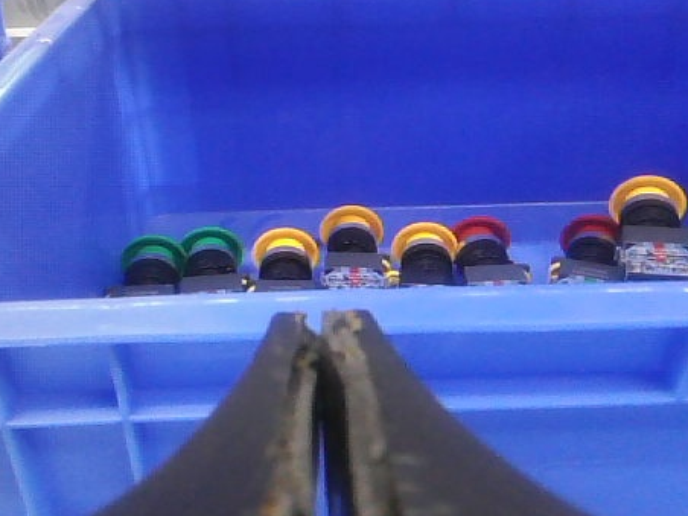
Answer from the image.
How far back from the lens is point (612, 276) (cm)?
Maybe 39.1 cm.
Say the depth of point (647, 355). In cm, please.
Looks like 18.6 cm.
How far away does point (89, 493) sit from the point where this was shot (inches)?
That's 8.1 in.
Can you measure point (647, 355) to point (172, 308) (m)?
Estimated: 0.114 m.
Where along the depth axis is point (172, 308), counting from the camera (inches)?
Point (172, 308) sits about 6.9 in away.
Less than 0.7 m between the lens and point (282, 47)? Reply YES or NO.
YES
